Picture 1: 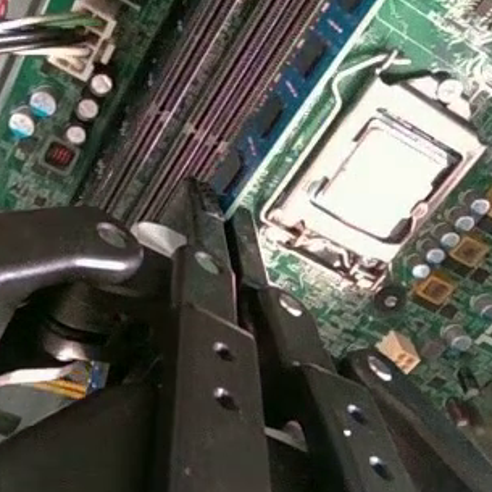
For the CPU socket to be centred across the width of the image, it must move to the left.
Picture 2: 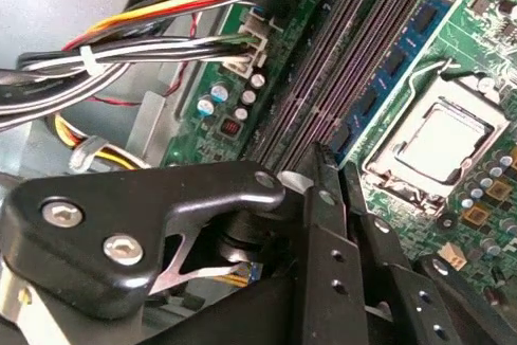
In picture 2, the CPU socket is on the right.
